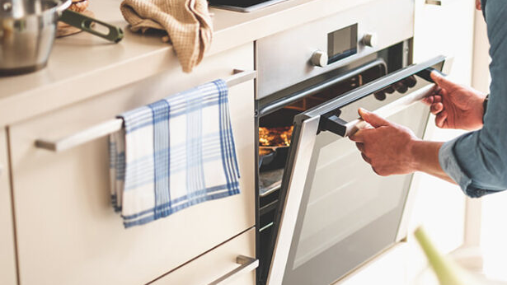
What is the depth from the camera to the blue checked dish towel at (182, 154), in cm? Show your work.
Opposite edges: (109, 174), (233, 134)
Actual size across the view ≈ 21.0 cm
Apparent size = √((233 - 109)² + (174 - 134)²) = 130 px
Focal length ≈ 870 px
Distance from the camera = focal length · actual size / apparent size = 870 · 21.0 / 130 = 140.5 cm
